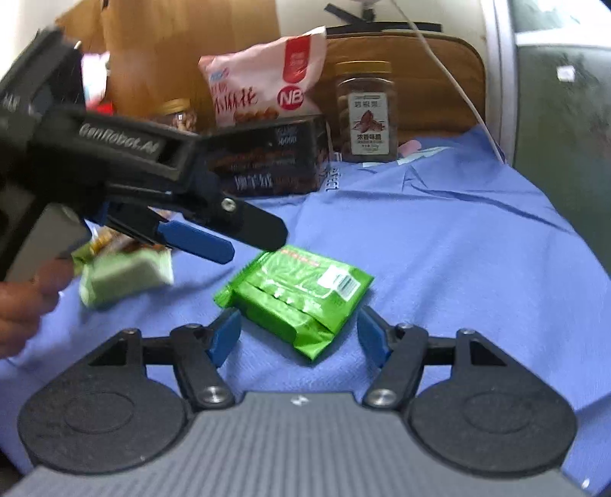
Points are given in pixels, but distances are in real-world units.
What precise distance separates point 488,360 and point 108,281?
245 mm

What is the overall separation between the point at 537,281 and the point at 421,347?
15.3 centimetres

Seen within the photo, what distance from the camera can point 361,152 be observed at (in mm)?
422

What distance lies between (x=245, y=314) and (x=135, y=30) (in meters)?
0.664

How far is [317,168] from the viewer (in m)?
0.324

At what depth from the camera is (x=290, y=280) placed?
154 millimetres

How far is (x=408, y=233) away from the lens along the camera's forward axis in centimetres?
22.6

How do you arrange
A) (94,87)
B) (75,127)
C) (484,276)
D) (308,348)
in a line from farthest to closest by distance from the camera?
(94,87) > (484,276) > (308,348) > (75,127)

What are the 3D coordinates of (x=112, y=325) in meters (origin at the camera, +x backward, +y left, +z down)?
(-0.172, 0.139, 0.059)

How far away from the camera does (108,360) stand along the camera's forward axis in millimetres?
66

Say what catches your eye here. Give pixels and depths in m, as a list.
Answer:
- pink snack bag (264,92): 0.412 m
- dark box (271,161): 0.322 m
- pale green packet (126,275): 0.196 m

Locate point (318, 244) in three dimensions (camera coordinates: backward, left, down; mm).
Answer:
(-226, -15, -2)

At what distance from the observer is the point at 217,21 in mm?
403

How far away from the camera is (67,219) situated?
0.331 ft

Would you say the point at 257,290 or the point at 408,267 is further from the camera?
the point at 408,267

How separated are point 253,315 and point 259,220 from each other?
5.2 cm

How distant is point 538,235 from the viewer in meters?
0.196

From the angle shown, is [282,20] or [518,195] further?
[282,20]
